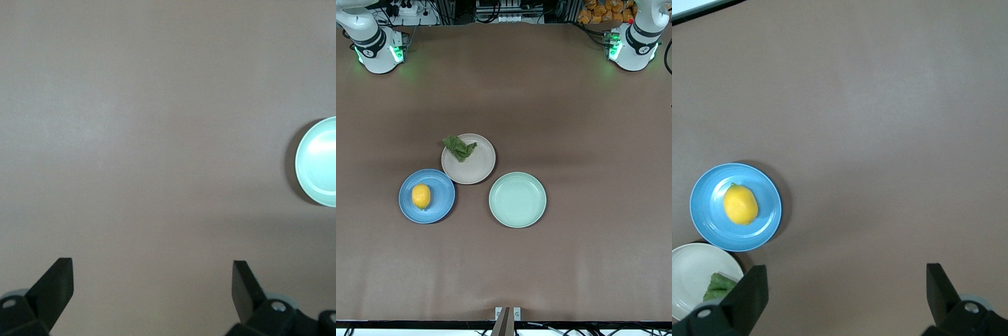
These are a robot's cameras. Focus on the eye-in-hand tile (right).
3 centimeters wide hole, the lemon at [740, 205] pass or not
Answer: no
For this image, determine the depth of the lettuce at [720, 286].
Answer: 61.6 centimeters
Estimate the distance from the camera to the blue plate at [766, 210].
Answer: 60.6 centimeters
